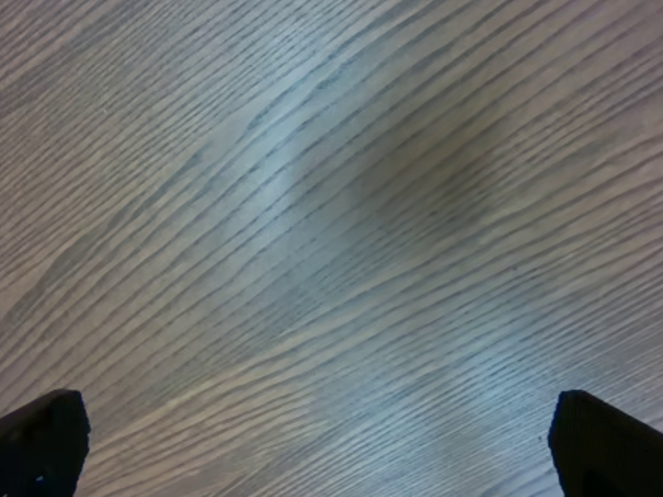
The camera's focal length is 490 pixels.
The estimated depth of pixel (342, 40) from the camera is 257 mm.
The depth gap between pixel (577, 414) and the farther pixel (570, 256) is 196 mm.
From pixel (271, 352) to pixel (570, 256) it is 187 mm.
For pixel (38, 369) versus pixel (101, 76), the deeper object is pixel (38, 369).
The camera sees pixel (186, 467) at a depth of 340 mm.
The camera is separated from pixel (271, 352) by 311 mm.
